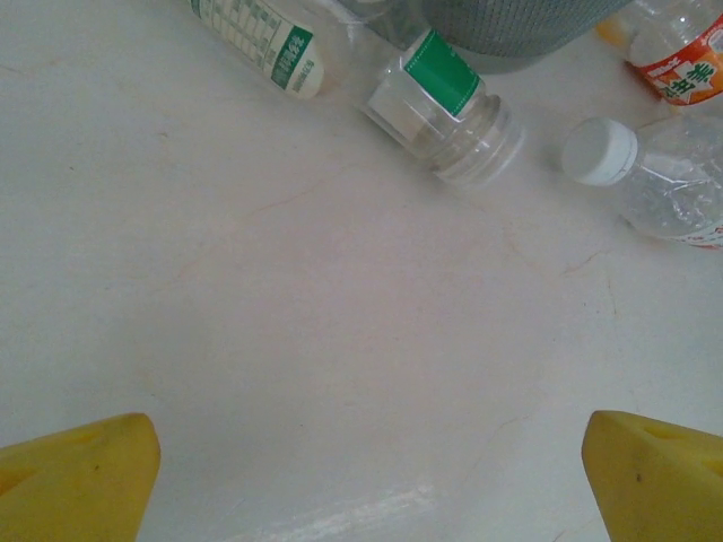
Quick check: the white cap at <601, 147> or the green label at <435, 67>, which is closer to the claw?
the green label
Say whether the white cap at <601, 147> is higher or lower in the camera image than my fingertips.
The white cap at <601, 147> is higher in the camera image.
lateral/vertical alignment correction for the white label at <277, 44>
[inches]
1.2 inches left and 3.0 inches up to line up with the white label at <277, 44>.
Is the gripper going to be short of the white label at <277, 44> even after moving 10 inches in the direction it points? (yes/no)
no
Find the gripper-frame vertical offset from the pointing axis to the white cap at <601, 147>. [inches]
The up/down offset of the white cap at <601, 147> from the tool axis, in gripper coordinates, is 1.4 inches up.
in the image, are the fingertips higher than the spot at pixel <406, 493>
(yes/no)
Yes.
